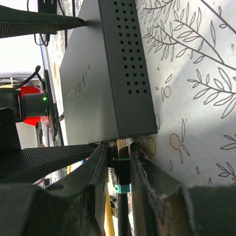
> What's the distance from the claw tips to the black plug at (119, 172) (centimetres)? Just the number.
2.1
